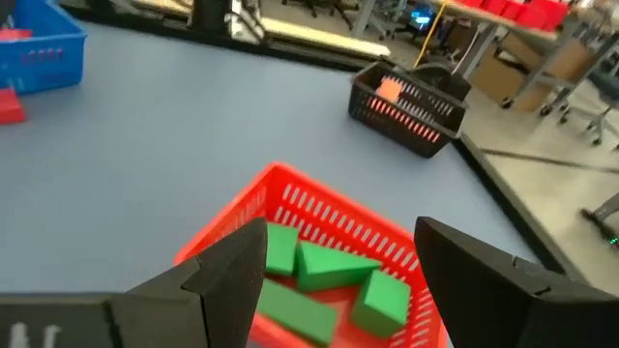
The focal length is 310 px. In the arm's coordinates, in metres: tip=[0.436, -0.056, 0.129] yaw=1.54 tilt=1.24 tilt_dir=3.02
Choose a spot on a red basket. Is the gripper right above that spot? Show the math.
Red basket: at (284, 196)
Going straight down, the gripper lands at: (289, 326)
Offset right in the picture ≈ -0.006 m
Offset up in the picture ≈ 0.112 m
Picture right, in the arm's axes = (cos(yaw), sin(yaw)) = (cos(1.54), sin(1.54)) = (0.031, 1.000)
Picture up, in the arm's axes = (-sin(yaw), cos(yaw)) = (-1.000, 0.031)
Move = offset right · picture right + offset up · picture up = -0.006 · (0.031, 1.000) + 0.112 · (-1.000, 0.031) = (-0.112, -0.003) m
Target = tip + move = (0.436, -0.056) + (-0.112, -0.003) = (0.324, -0.059) m
Length of the move = √((-0.112)² + (-0.003)²) = 0.112 m
Lined up (within 0.02 m)? 0.112 ≥ 0.02, so no
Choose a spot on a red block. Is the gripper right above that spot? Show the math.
Red block: at (12, 112)
Going straight down, the gripper lands at: (289, 326)
Offset right in the picture ≈ -0.245 m
Offset up in the picture ≈ 0.166 m
Picture right, in the arm's axes = (cos(yaw), sin(yaw)) = (cos(1.54), sin(1.54)) = (0.031, 1.000)
Picture up, in the arm's axes = (-sin(yaw), cos(yaw)) = (-1.000, 0.031)
Move = offset right · picture right + offset up · picture up = -0.245 · (0.031, 1.000) + 0.166 · (-1.000, 0.031) = (-0.174, -0.240) m
Target = tip + move = (0.436, -0.056) + (-0.174, -0.240) = (0.262, -0.296) m
Length of the move = √((-0.174)² + (-0.240)²) = 0.296 m
Lined up (within 0.02 m)? 0.296 ≥ 0.02, so no
